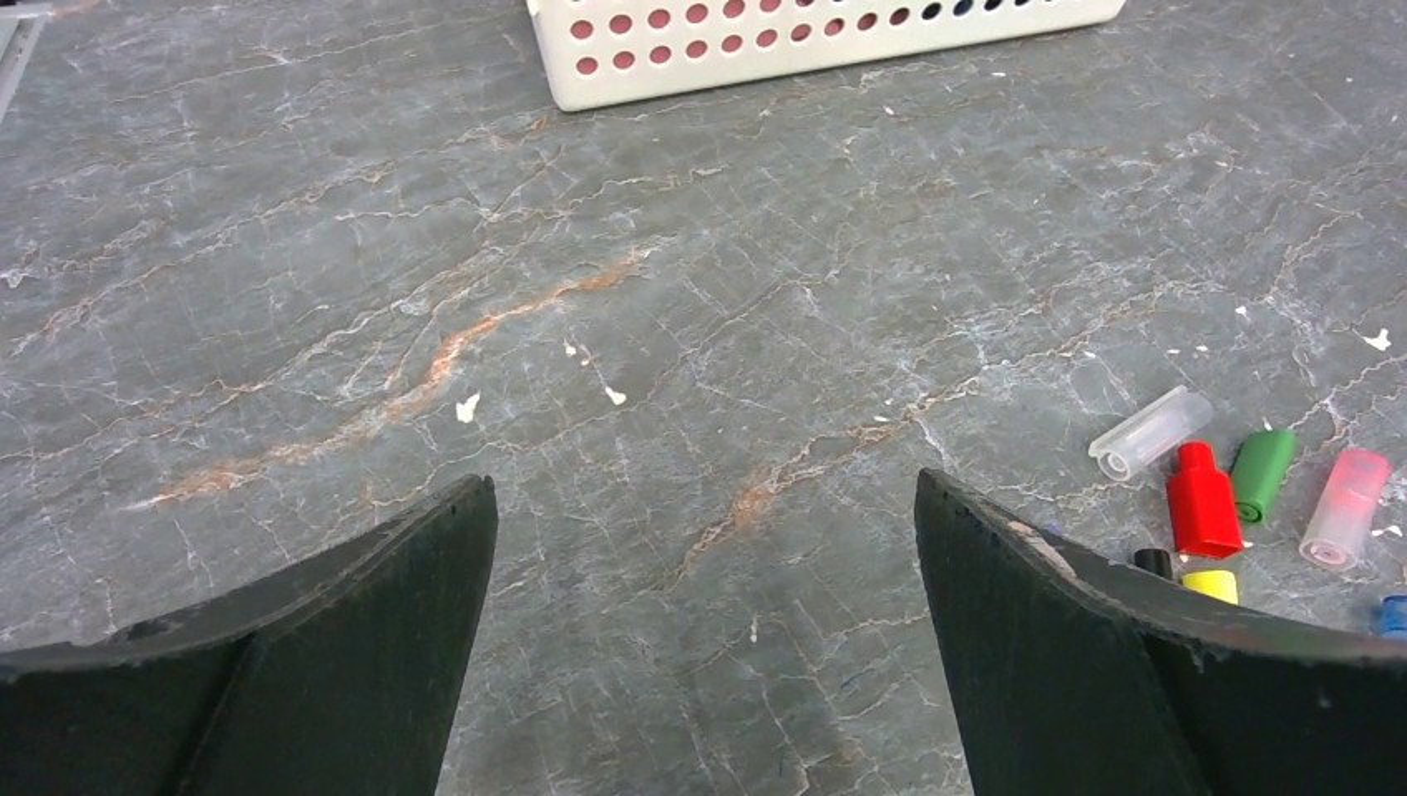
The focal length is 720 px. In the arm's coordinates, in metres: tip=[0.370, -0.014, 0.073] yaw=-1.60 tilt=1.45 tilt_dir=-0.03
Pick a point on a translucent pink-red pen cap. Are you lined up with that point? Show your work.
Translucent pink-red pen cap: at (1341, 523)
Going straight down, the gripper lands at: (710, 585)
Gap right in the image ≈ 0.182 m
Gap up in the image ≈ 0.014 m
Image right, in the arm's axes = (cos(yaw), sin(yaw)) = (cos(-1.60), sin(-1.60)) = (-0.029, -1.000)
Image up, in the arm's axes = (-sin(yaw), cos(yaw)) = (1.000, -0.029)
Move = gap right × image right + gap up × image up = 0.182 × (-0.029, -1.000) + 0.014 × (1.000, -0.029) = (0.009, -0.182) m
Target = tip + move = (0.370, -0.014) + (0.009, -0.182) = (0.379, -0.196) m
Distance to move = √(0.009² + (-0.182)²) = 0.182 m
Lined up (within 0.02 m)? 0.182 ≥ 0.02, so no
